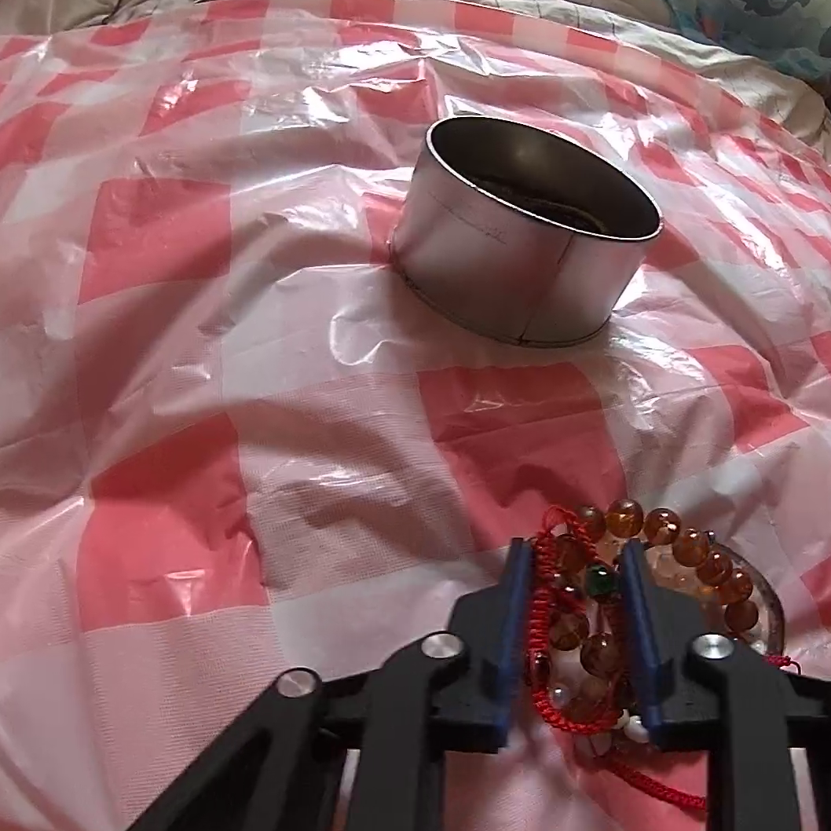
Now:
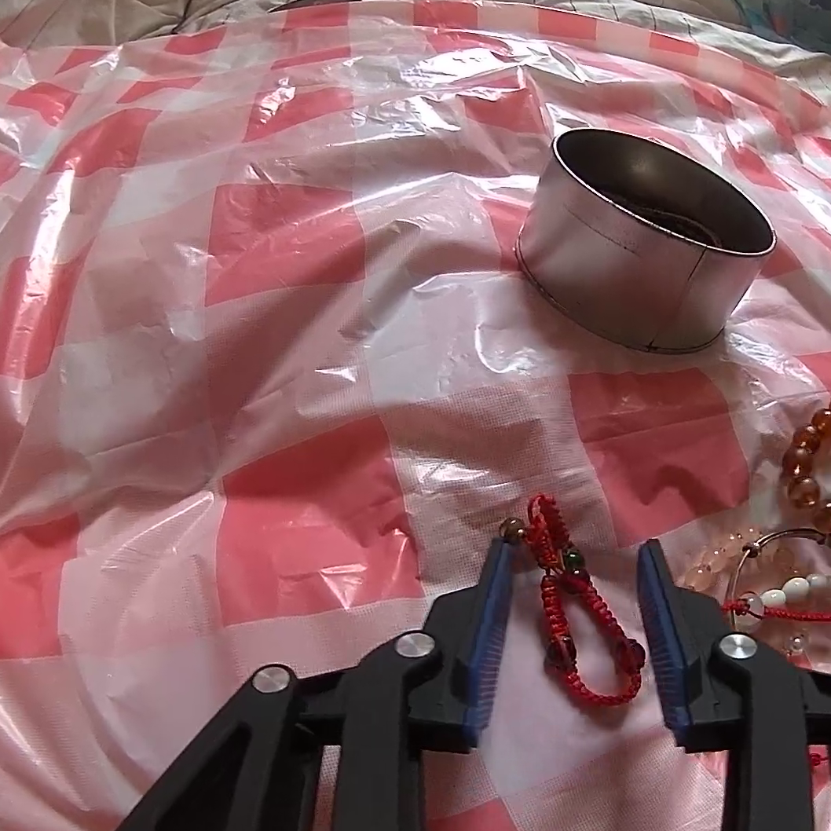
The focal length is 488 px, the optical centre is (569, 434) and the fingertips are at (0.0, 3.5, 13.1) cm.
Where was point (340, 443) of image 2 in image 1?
[192, 442]
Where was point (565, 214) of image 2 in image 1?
[433, 202]
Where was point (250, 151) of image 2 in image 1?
[140, 145]
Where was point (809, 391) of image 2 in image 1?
[697, 386]
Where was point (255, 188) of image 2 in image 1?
[137, 183]
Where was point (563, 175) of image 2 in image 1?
[432, 162]
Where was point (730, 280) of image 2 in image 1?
[607, 268]
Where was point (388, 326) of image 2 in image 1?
[246, 321]
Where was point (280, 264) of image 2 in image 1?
[148, 259]
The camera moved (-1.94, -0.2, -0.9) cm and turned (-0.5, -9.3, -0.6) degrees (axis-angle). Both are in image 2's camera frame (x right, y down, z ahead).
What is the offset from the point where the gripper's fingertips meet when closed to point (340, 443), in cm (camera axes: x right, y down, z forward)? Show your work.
Same point in image 1: (192, 442)
Lens distortion: too large to triangulate
Depth ~ 12.4 cm
Right of the camera ~ -6.3 cm
Down from the camera ~ 0.2 cm
From the fingertips = (right, down, depth) - fingertips = (-6.3, 0.2, 12.4) - (0.0, 3.5, 13.1) = (-6.3, -3.3, -0.7) cm
Is that point where the fingertips would close? no
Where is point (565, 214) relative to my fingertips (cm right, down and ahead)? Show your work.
Same point in image 1: (433, 202)
Lens distortion: too large to triangulate
Depth ~ 15.3 cm
Right of the camera ~ -0.1 cm
Down from the camera ~ -7.4 cm
From the fingertips = (right, down, depth) - fingertips = (-0.1, -7.4, 15.3) - (0.0, 3.5, 13.1) = (-0.1, -10.9, 2.2) cm
Is that point where the fingertips would close? no
